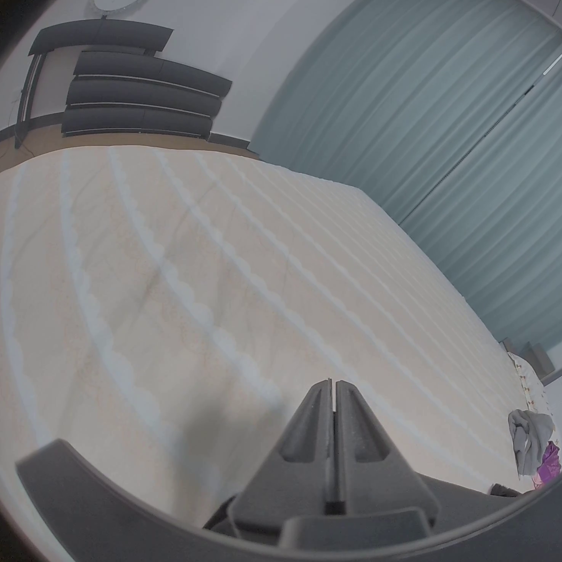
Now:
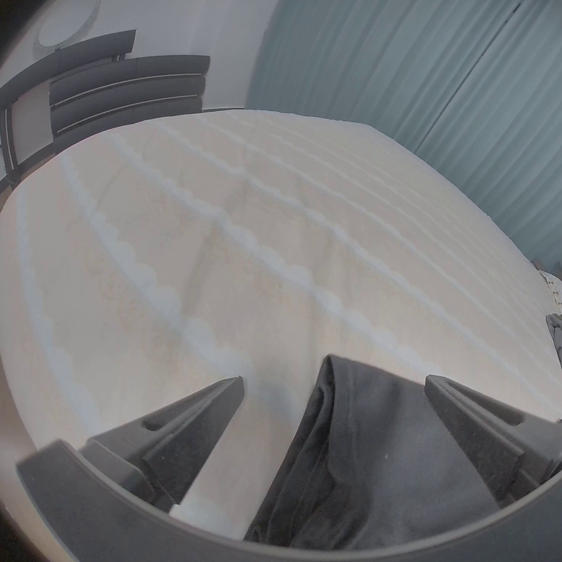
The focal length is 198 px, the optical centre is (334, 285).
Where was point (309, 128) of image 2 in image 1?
[289, 188]
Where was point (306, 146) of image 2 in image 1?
[269, 216]
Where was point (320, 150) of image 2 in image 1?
[285, 223]
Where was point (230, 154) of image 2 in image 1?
[164, 223]
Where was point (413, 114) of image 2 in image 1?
[408, 183]
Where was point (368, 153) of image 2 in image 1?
[347, 225]
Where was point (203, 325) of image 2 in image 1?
moved
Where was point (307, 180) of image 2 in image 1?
[244, 272]
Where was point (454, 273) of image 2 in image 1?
[406, 402]
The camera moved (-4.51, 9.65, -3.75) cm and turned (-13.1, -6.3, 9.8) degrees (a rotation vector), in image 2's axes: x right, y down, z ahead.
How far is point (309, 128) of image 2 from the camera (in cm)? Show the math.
Same point in image 1: (289, 188)
Lens distortion: too large to triangulate
Estimated depth ~ 42.8 cm
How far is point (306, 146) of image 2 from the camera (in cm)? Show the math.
Same point in image 1: (269, 216)
Lens distortion: too large to triangulate
Estimated depth ~ 32.8 cm
